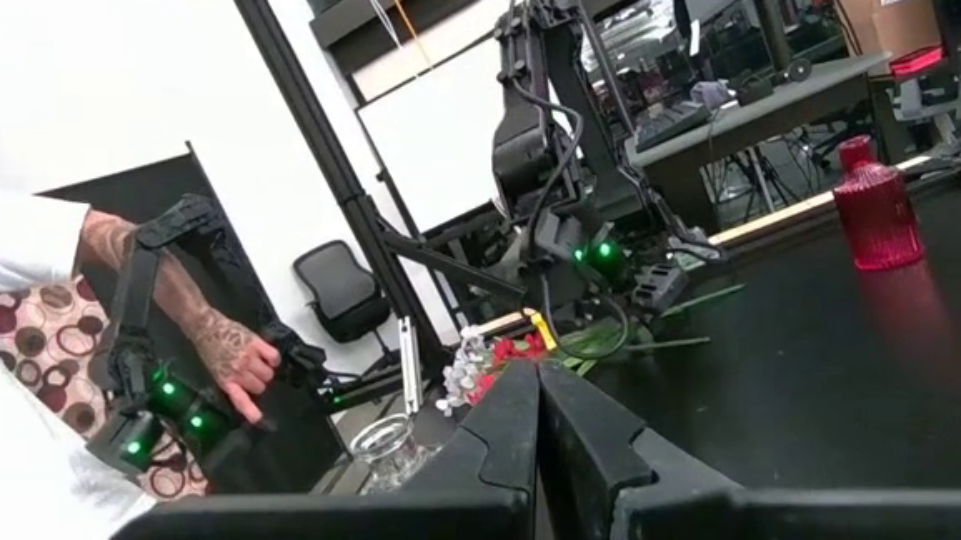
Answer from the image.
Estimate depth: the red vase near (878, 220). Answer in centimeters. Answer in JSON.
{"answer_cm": 50.6}
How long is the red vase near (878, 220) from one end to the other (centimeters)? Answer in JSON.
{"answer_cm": 13.1}
